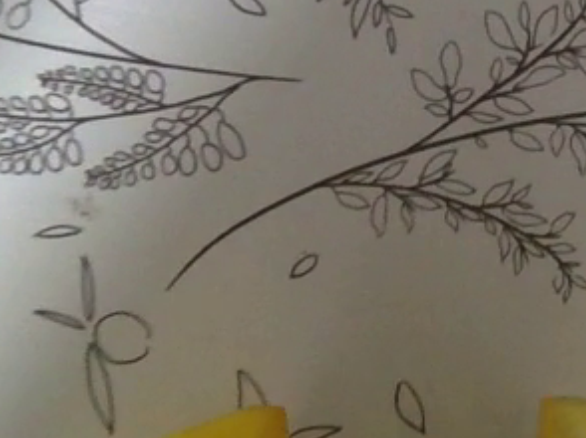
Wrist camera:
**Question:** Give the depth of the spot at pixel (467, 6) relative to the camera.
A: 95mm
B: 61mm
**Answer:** A

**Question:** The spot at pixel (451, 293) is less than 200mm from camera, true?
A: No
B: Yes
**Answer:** B

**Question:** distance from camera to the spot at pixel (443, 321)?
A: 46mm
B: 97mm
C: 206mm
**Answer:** B

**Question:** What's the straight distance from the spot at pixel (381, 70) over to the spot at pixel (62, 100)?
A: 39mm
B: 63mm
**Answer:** A

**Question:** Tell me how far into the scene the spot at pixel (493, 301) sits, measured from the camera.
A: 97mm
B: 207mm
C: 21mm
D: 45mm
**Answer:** A

